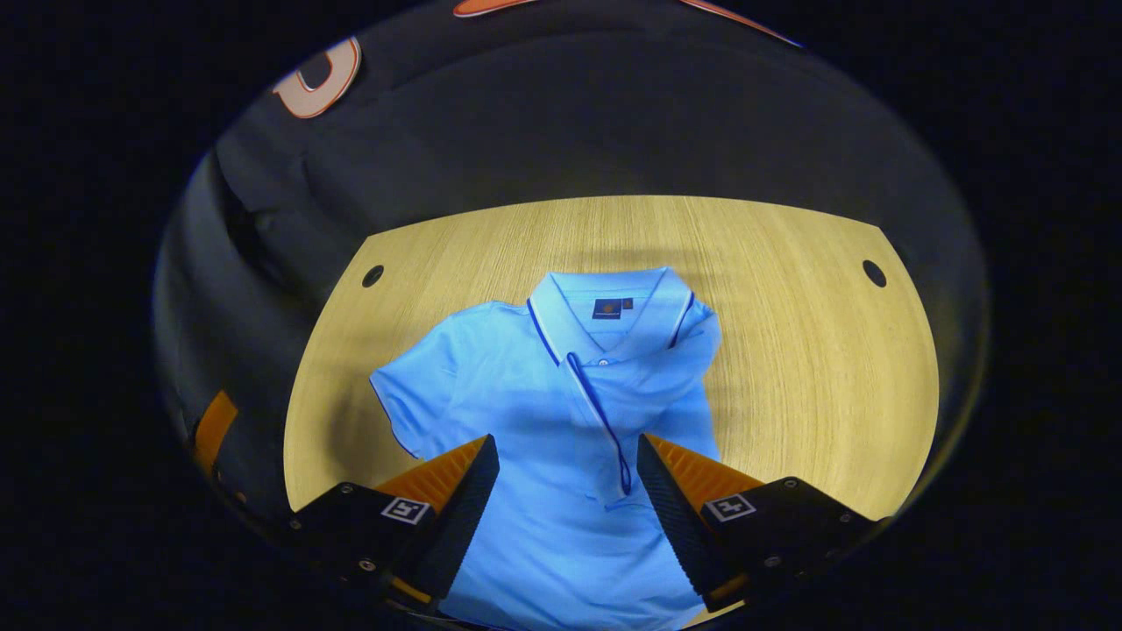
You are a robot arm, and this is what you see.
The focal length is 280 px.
Quick one: is the collar under 80mm wide? Write 1 for yes and 0 for no. Answer: 0
Work out how far the light blue polo shirt is from the camera's viewpoint. I need it in millimetres. A rough figure will do. Answer: 261mm
